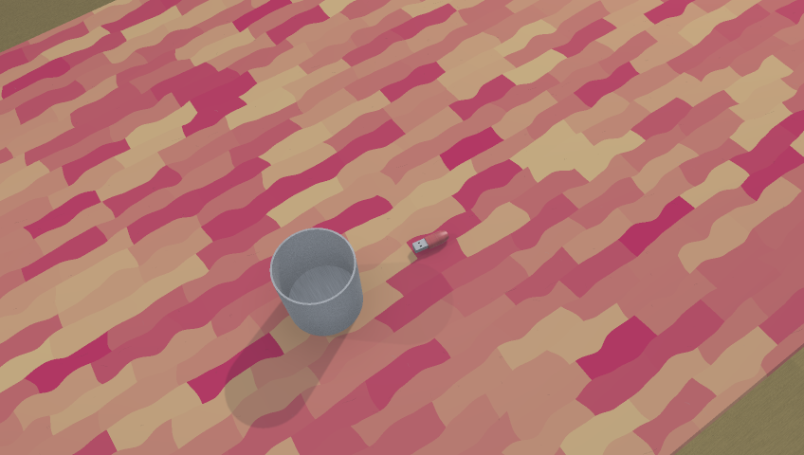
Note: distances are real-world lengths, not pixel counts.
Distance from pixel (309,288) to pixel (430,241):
4 in
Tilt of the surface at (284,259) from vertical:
1 degree
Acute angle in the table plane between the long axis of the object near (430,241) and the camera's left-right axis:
26 degrees
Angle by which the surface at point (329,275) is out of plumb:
90 degrees
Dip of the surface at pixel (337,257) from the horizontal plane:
89 degrees
